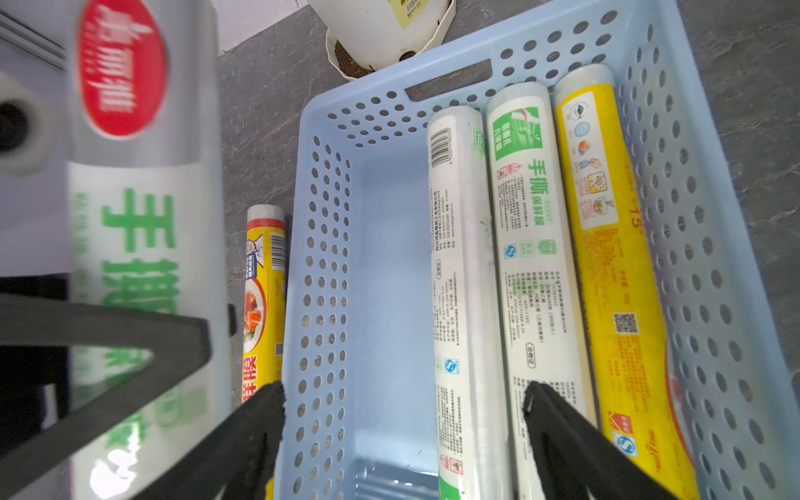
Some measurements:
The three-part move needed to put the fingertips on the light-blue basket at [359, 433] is 0.038 meters left, 0.167 meters down and 0.092 meters forward.
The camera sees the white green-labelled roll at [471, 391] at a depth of 0.177 meters.
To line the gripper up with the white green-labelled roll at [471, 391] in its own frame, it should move 0.044 meters right and 0.069 meters down.
